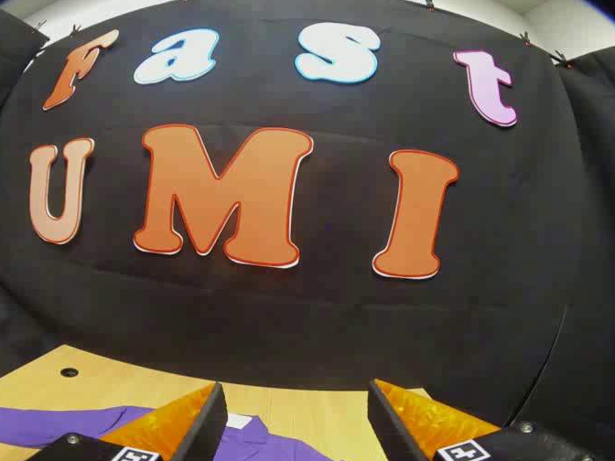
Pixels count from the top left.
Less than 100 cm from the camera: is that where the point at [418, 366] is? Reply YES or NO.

YES

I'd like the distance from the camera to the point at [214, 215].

55 cm

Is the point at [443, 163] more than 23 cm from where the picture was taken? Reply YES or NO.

YES

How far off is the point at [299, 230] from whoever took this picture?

56 cm

